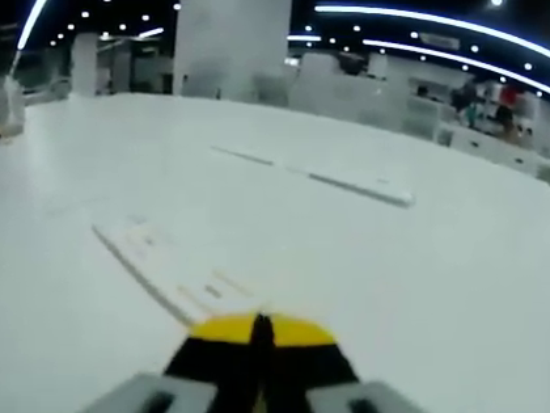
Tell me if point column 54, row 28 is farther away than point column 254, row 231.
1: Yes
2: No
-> 1
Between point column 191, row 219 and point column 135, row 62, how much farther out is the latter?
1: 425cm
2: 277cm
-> 1
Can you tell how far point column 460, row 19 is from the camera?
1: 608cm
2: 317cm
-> 2
